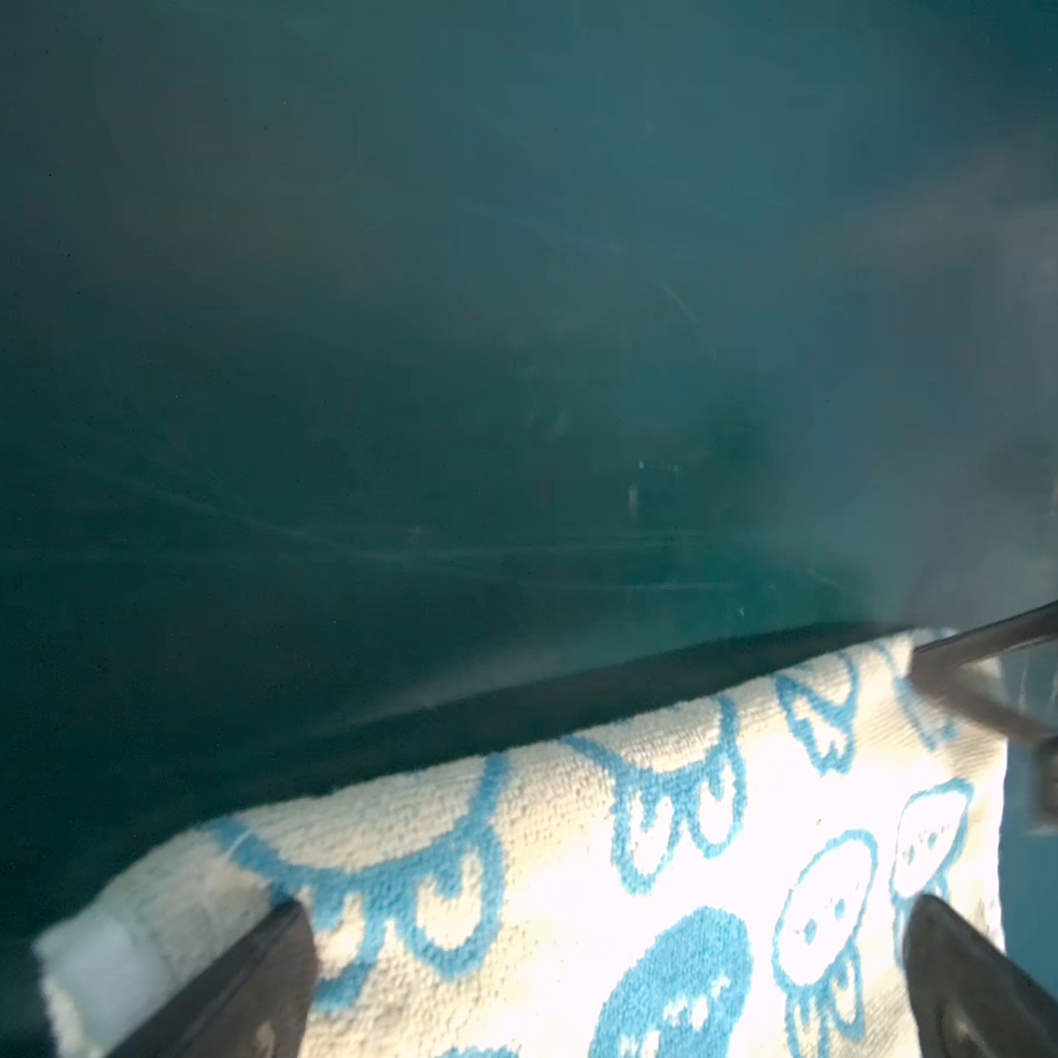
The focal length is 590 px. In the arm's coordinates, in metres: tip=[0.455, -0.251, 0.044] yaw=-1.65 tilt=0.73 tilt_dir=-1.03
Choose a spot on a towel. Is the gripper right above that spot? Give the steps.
Towel: pixel (649, 887)
Spot straight below the gripper: (529, 826)
Error right in the image ≈ 0.030 m
Error up in the image ≈ -0.023 m
Image right, in the arm's axes = (cos(yaw), sin(yaw)) = (cos(-1.65), sin(-1.65)) = (-0.079, -0.997)
Image up, in the arm's axes = (-sin(yaw), cos(yaw)) = (0.997, -0.079)
Move = error right · image right + error up · image up = 0.030 · (-0.079, -0.997) + (-0.023) · (0.997, -0.079) = (-0.025, -0.028) m
Target = tip + move = (0.455, -0.251) + (-0.025, -0.028) = (0.430, -0.279) m
Distance to move = √((-0.025)² + (-0.028)²) = 0.038 m
Lined up (within 0.02 m)? 0.038 ≥ 0.02, so no
